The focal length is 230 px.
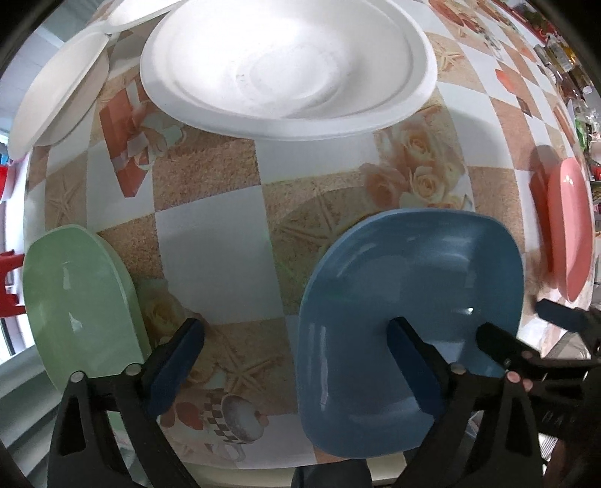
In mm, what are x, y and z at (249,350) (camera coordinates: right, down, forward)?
(-19, 40, 91)

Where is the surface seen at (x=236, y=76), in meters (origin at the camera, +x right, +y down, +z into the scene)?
(-0.027, -0.082, 0.079)

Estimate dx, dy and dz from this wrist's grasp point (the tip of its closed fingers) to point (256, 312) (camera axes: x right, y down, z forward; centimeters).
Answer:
(-1.5, -1.2, -4.2)

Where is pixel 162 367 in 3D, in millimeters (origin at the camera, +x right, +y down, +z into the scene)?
(-45, 38, 62)

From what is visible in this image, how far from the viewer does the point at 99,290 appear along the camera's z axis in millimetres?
88

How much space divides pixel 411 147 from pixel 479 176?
43 millimetres

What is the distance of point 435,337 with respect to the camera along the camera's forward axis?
93 mm

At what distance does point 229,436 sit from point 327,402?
0.194ft

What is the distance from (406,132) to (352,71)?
39 mm

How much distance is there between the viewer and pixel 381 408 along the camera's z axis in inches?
3.81

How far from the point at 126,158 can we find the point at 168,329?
85 mm

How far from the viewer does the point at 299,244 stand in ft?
0.285

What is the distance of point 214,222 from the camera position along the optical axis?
86mm

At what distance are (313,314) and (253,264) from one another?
3.1 centimetres

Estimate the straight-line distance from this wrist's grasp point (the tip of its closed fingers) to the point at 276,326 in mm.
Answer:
42

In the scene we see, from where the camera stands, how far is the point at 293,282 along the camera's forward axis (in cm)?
8.8

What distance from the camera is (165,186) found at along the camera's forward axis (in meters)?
0.084

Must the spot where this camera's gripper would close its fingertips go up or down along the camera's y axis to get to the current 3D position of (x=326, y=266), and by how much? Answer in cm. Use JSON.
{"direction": "up", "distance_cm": 3.1}

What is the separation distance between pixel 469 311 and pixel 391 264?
0.056 meters

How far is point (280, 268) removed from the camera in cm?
8.7

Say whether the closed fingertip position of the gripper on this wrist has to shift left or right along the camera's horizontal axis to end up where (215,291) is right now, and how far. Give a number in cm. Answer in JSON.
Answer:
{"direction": "left", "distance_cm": 3.2}

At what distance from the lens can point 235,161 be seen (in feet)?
0.275
